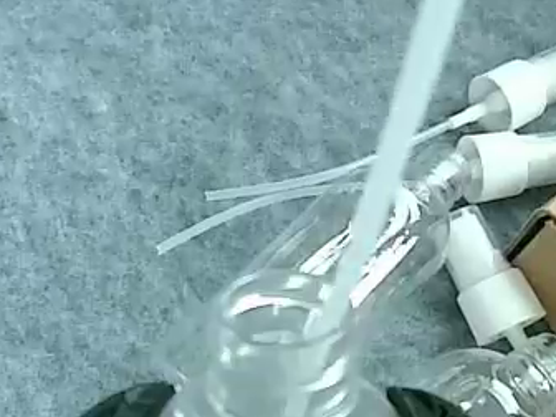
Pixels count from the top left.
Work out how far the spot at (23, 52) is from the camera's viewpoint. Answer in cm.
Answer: 27.2
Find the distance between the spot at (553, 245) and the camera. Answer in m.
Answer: 0.211
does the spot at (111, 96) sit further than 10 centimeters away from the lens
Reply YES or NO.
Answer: YES
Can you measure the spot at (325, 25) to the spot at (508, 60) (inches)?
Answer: 2.8
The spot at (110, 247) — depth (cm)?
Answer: 24.1
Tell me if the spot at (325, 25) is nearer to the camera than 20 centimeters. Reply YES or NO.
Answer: NO
